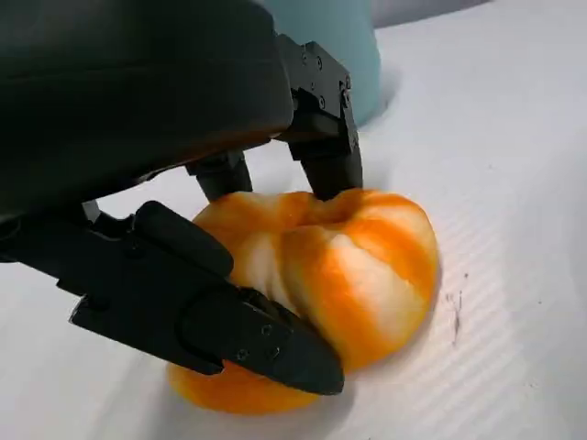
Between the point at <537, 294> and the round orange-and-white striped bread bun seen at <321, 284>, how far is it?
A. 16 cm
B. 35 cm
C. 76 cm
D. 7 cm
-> D.
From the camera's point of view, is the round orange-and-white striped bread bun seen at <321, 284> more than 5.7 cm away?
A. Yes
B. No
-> A.
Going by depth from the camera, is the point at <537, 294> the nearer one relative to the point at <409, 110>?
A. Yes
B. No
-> A.
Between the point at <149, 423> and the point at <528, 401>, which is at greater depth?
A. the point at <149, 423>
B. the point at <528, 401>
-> A.
